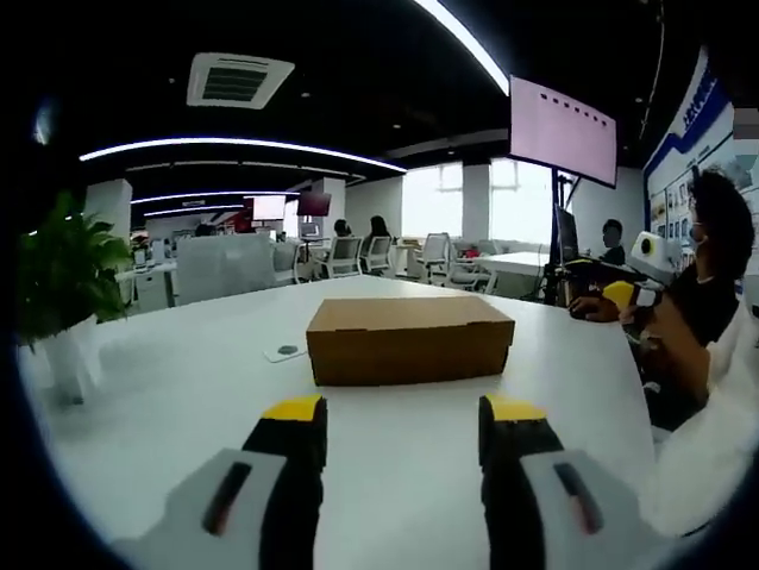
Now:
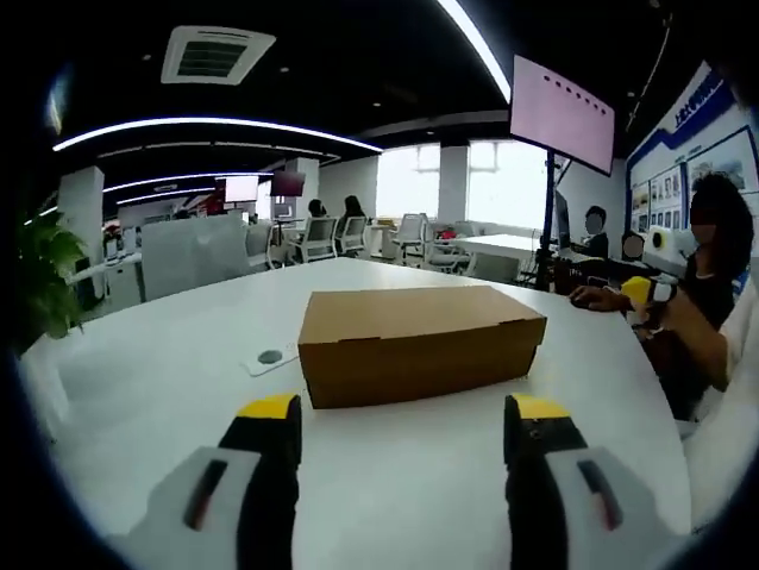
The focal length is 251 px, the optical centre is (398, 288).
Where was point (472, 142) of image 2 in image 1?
[493, 160]
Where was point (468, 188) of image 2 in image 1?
[490, 207]
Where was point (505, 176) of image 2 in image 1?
[526, 193]
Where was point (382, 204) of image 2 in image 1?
[407, 223]
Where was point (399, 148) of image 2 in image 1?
[422, 168]
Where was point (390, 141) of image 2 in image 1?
[413, 161]
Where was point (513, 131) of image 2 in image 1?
[512, 151]
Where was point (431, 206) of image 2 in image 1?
[455, 225]
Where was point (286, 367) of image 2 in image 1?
[301, 357]
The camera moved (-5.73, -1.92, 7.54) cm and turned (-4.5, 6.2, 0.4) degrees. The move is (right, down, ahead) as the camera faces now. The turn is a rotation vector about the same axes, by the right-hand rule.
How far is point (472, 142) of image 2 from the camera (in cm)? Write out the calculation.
In image 1: (493, 160)
Lens distortion: too large to triangulate
Depth by eye ~ 443.6 cm
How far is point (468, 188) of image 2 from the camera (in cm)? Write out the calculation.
In image 1: (490, 207)
Lens distortion: too large to triangulate
Depth by eye ~ 473.8 cm
